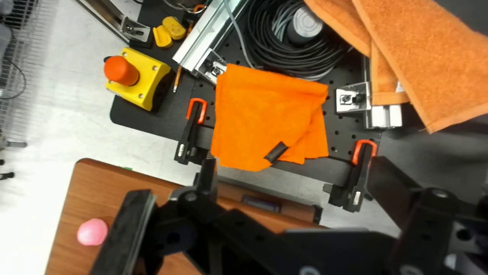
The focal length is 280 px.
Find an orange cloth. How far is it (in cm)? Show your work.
Pixel: (268, 102)
Endpoints: (216, 115), (324, 124)
Apparent size = √((324 - 216)² + (124 - 115)²) = 108 px
Actual size ≈ 16.8 cm
Depth = focal length · actual size / apparent size = 280 · 16.8 / 108 = 43.6 cm
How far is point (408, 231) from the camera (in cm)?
8.6
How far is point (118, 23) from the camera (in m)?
0.463
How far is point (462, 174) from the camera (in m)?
0.411
